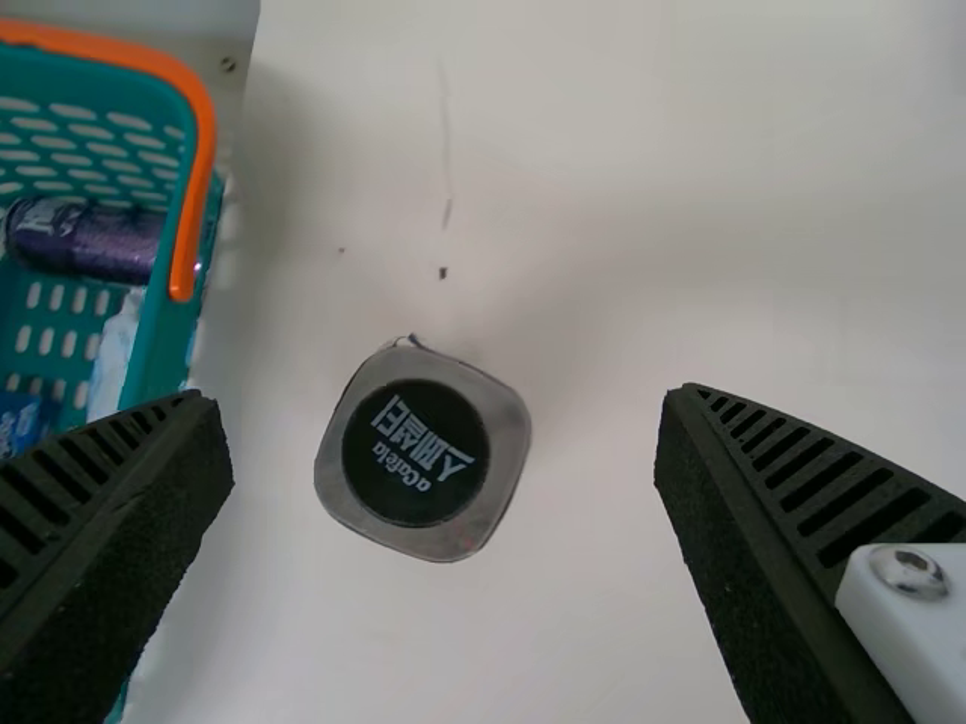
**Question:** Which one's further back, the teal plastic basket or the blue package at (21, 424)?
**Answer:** the blue package

